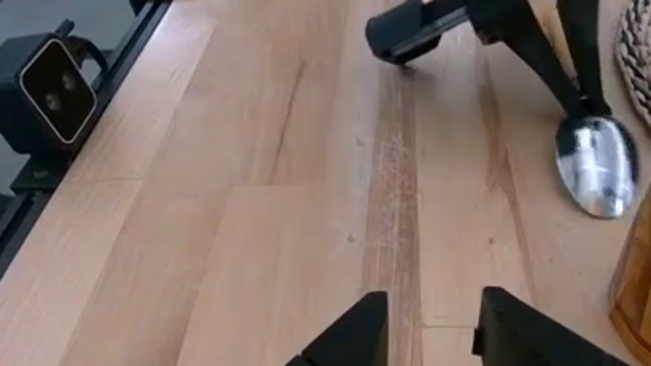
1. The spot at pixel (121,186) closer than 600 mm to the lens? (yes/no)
yes
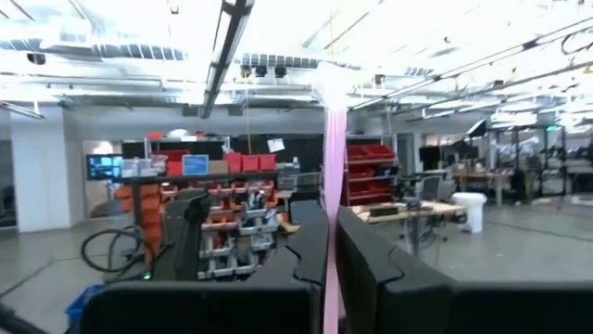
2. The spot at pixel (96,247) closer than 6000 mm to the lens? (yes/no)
yes
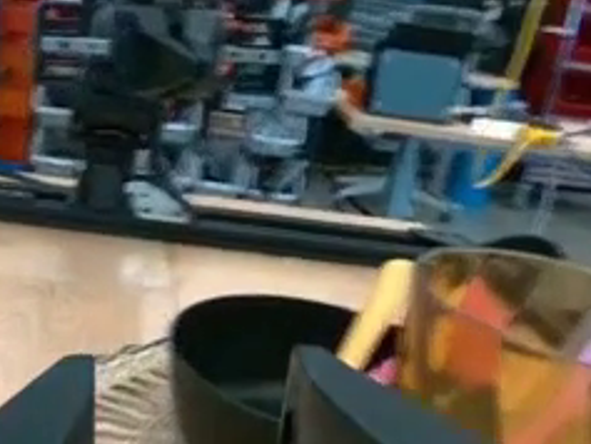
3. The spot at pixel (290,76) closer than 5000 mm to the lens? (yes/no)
yes
